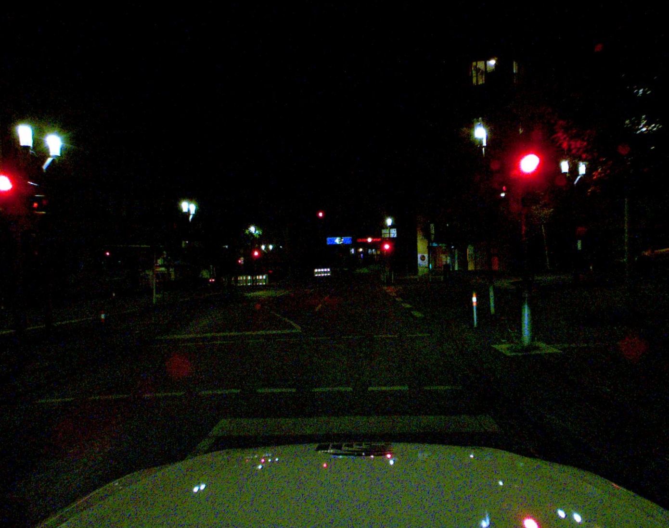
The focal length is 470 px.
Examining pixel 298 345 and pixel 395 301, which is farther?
pixel 395 301

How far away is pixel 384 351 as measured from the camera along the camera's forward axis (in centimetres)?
816

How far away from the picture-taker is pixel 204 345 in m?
9.69

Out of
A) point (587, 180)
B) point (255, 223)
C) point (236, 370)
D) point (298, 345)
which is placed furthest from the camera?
point (255, 223)

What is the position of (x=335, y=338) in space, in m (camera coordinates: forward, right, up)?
(9.76, 0.04, -1.55)

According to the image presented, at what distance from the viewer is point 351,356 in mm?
7886

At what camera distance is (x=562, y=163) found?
676 cm

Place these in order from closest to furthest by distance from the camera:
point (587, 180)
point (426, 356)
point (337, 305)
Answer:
1. point (587, 180)
2. point (426, 356)
3. point (337, 305)

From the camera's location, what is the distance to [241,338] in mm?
10418

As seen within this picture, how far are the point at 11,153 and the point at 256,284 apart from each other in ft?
115

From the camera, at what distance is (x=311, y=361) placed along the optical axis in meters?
7.52

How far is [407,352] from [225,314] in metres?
9.91

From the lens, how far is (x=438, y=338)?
9.43 meters

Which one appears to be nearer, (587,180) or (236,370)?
(587,180)

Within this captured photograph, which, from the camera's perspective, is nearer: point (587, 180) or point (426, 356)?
point (587, 180)

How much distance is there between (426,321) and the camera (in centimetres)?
1188

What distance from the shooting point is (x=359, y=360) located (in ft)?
24.2

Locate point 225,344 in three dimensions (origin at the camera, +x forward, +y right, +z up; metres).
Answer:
(9.84, -2.28, -1.67)

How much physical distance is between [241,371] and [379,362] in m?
2.11

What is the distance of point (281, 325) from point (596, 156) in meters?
8.81

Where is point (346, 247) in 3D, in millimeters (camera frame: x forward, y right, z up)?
(63502, 1781, 2149)

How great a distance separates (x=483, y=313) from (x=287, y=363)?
283 inches

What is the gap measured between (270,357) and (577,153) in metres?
5.52
